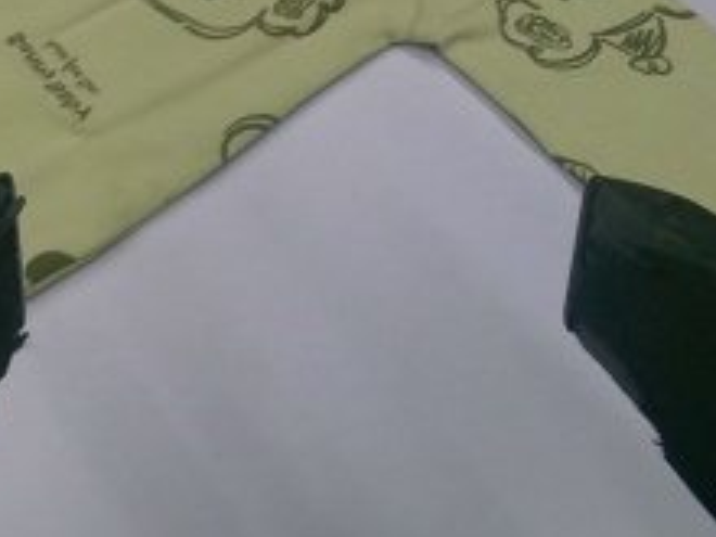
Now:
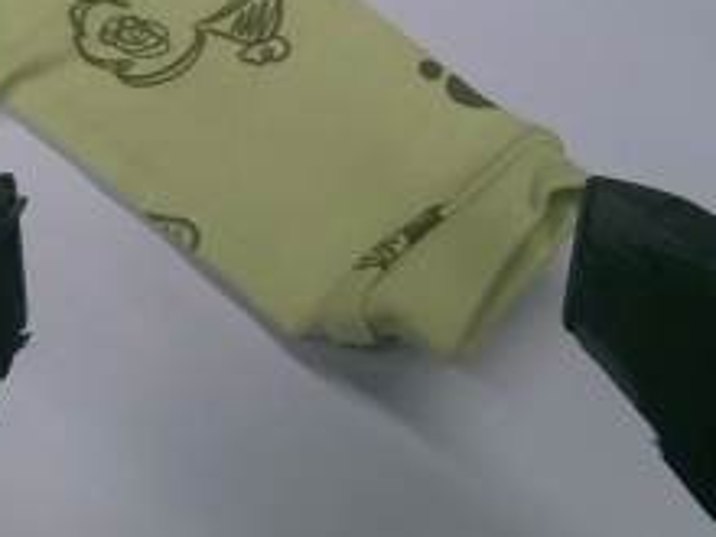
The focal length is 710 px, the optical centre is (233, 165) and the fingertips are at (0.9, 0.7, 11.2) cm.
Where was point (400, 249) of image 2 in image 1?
out of view
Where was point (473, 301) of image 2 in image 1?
out of view
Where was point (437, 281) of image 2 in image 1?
out of view
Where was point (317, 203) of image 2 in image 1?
[695, 182]
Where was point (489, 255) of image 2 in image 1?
out of view
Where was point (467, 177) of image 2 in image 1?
out of view
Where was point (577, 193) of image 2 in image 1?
out of view
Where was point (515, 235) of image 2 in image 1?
out of view
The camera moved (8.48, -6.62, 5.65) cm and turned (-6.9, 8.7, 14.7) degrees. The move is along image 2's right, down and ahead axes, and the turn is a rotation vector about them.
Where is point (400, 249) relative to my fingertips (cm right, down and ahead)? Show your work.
Same point in image 1: out of view, so can't triangulate
Depth by eye ≈ 16.2 cm
Right of the camera = (x − centre x) × depth / focal length = (400 − 233) × 16.2 / 710 = 3.8 cm
Down from the camera = (y − centre y) × depth / focal length = (249 − 165) × 16.2 / 710 = 1.9 cm
Offset = (right, down, depth) − fingertips = (3.8, 1.9, 16.2) − (0.9, 0.7, 11.2) = (2.9, 1.2, 5.0) cm
Between the fingers? no
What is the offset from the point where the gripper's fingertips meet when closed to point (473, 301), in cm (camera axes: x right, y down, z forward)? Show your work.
Same point in image 1: out of view, so can't triangulate
Depth by eye ≈ 15.0 cm
Right of the camera = (x − centre x) × depth / focal length = (473 − 233) × 15.0 / 710 = 5.1 cm
Down from the camera = (y − centre y) × depth / focal length = (301 − 165) × 15.0 / 710 = 2.9 cm
Offset = (right, down, depth) − fingertips = (5.1, 2.9, 15.0) − (0.9, 0.7, 11.2) = (4.2, 2.2, 3.8) cm
Between the fingers? no
